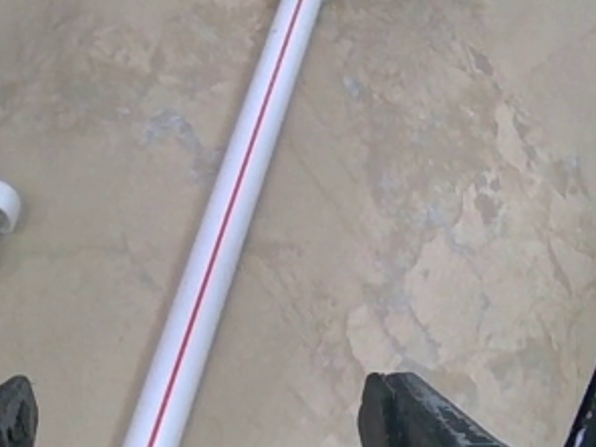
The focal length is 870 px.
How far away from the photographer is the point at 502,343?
0.479 metres

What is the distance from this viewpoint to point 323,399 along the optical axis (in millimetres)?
440

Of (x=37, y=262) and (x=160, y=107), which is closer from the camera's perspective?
(x=37, y=262)

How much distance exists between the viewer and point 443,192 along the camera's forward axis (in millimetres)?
521

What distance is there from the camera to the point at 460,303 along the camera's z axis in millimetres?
486

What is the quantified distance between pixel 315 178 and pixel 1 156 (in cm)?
17.7

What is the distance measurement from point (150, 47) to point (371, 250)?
18.3 centimetres

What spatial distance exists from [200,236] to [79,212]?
0.067 meters

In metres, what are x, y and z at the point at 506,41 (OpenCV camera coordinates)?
(0.141, -0.123, 0.596)

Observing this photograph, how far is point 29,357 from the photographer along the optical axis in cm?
41.7

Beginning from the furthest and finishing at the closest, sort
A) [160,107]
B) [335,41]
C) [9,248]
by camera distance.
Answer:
[335,41] → [160,107] → [9,248]

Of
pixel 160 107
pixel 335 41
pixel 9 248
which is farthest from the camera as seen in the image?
pixel 335 41

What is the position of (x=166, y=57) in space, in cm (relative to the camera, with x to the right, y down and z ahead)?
(-8.1, -10.0, 52.5)

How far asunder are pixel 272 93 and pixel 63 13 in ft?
0.458

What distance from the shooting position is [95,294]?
0.441m

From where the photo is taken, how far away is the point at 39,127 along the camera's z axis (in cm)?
48.2

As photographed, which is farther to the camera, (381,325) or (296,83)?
(296,83)

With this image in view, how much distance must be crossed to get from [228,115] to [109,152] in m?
0.075

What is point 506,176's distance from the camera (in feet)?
1.767

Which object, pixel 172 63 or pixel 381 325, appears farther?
pixel 172 63

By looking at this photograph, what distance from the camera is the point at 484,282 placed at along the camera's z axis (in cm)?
49.6

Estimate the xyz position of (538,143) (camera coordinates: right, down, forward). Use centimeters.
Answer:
(15.2, -5.0, 55.7)

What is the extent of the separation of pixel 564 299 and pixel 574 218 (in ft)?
0.190
